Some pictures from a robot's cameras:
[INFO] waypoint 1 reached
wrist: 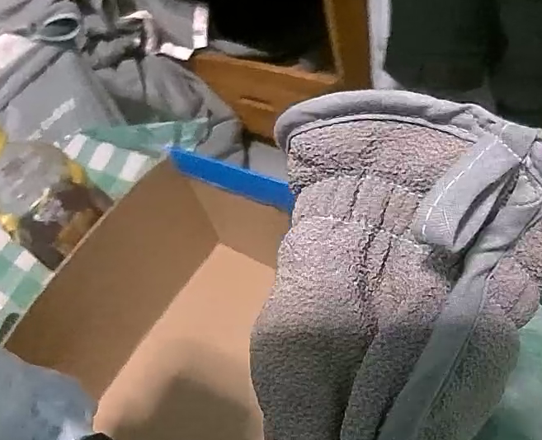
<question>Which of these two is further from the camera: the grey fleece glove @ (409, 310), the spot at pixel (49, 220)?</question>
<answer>spot at pixel (49, 220)</answer>
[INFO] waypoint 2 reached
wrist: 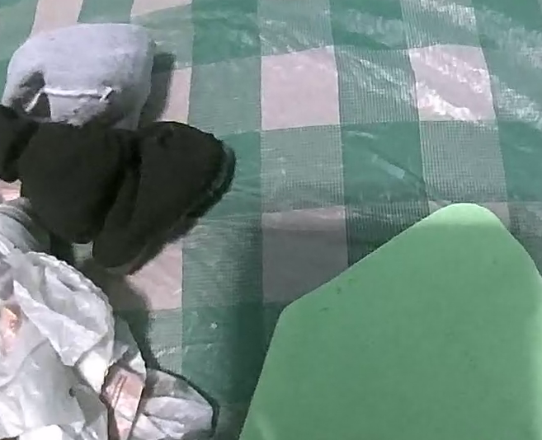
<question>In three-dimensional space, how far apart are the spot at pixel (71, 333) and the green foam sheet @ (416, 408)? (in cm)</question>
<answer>11.1</answer>
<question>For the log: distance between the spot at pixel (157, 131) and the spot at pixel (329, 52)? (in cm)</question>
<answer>7.6</answer>
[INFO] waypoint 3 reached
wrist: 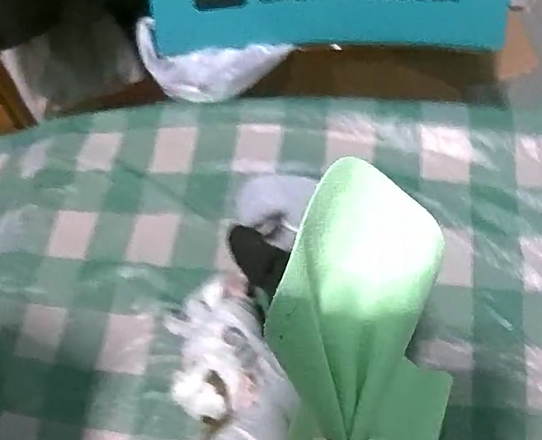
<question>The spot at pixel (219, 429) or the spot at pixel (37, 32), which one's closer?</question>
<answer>spot at pixel (219, 429)</answer>
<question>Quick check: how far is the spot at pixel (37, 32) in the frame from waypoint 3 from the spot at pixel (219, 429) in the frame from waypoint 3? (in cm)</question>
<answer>57.9</answer>
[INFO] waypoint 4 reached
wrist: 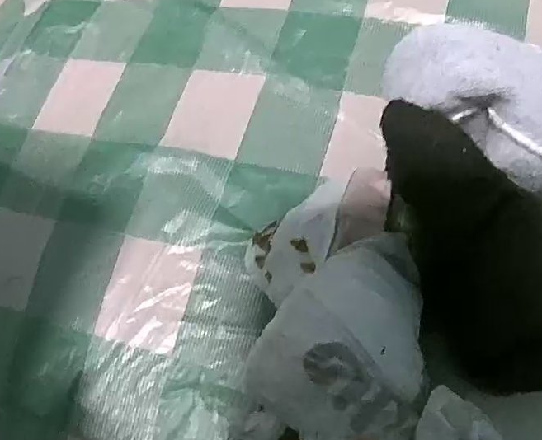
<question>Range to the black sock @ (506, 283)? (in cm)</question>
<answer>10.3</answer>
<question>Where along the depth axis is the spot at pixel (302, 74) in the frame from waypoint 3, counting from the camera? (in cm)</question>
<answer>52.5</answer>
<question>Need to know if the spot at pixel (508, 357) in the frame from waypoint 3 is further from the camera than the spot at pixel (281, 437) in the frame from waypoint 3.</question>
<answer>Yes.</answer>
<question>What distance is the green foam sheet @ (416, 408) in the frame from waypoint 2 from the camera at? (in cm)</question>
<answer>14.8</answer>
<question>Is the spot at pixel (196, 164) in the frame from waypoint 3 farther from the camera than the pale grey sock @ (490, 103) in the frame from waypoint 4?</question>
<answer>Yes.</answer>
